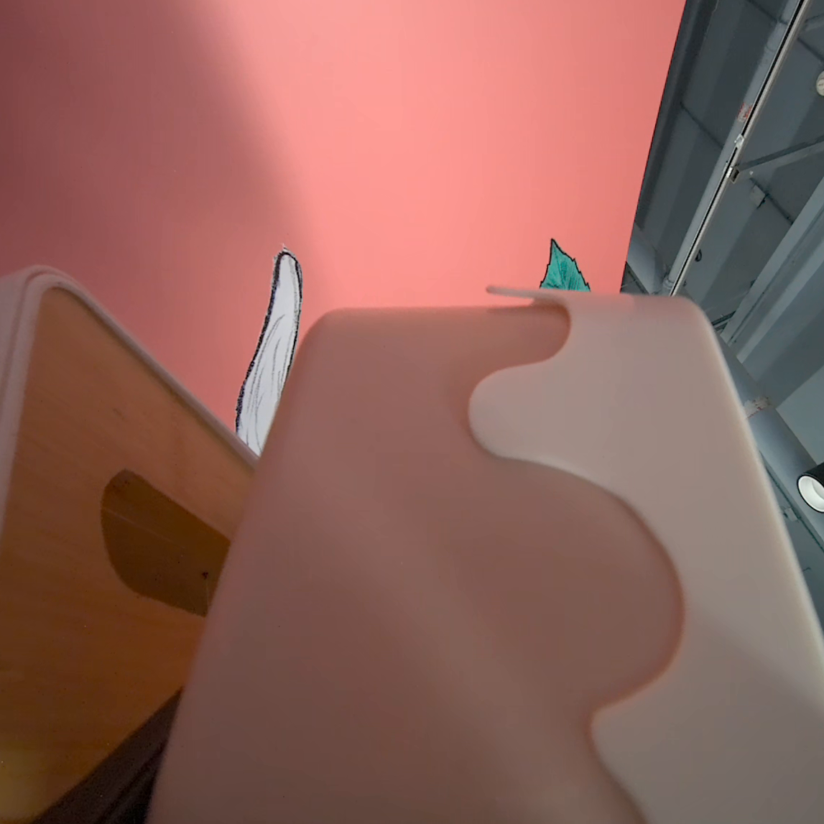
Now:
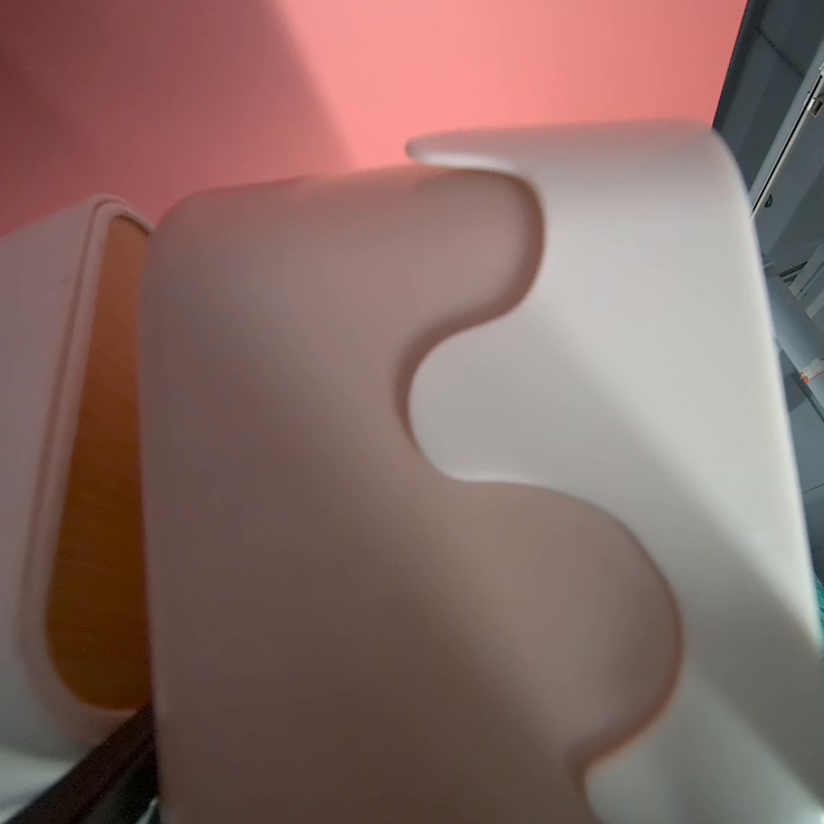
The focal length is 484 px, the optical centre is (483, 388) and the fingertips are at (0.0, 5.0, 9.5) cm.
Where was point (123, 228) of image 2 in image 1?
[60, 301]
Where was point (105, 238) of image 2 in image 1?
[37, 313]
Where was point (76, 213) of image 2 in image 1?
[8, 287]
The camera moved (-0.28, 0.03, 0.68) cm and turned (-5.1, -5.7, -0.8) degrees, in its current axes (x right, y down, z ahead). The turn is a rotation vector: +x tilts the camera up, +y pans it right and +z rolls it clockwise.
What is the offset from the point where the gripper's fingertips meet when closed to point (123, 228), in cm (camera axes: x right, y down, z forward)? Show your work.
Same point in image 1: (60, 301)
Lens distortion: small, but non-square pixels can throw off triangulation
Depth by eye: about 12.0 cm
Right of the camera: about -8.9 cm
Down from the camera: about -3.7 cm
Offset = (right, down, depth) - fingertips = (-8.9, -3.7, 12.0) - (0.0, 5.0, 9.5) = (-8.9, -8.7, 2.5) cm
Would the fingertips close on that exact spot? no
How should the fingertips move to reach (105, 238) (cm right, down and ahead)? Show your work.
Same point in image 1: (37, 313)
Lens distortion: small, but non-square pixels can throw off triangulation
Depth by eye: about 11.3 cm
Right of the camera: about -8.8 cm
Down from the camera: about -3.3 cm
Offset = (right, down, depth) - fingertips = (-8.8, -3.3, 11.3) - (0.0, 5.0, 9.5) = (-8.8, -8.3, 1.8) cm
Would the fingertips close on that exact spot? no
